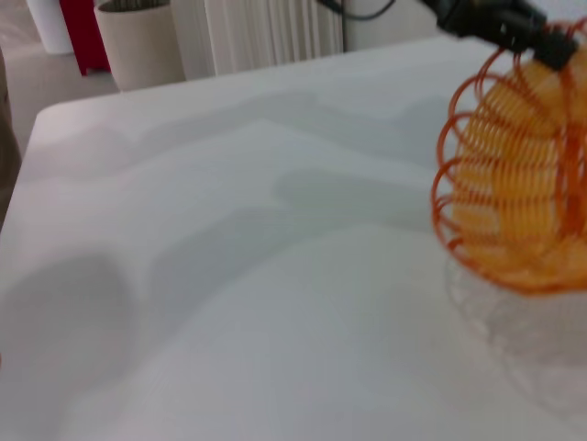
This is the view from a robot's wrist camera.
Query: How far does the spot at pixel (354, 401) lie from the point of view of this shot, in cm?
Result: Its depth is about 27.9 cm.
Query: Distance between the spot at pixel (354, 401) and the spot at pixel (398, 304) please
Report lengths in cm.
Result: They're about 7.4 cm apart.
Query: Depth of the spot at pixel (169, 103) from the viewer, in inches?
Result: Estimated at 25.4 in.
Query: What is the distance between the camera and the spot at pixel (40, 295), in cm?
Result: Maybe 37.4 cm.
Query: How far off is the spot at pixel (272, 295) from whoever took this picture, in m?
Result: 0.350 m, roughly.
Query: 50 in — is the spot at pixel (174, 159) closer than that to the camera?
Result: yes
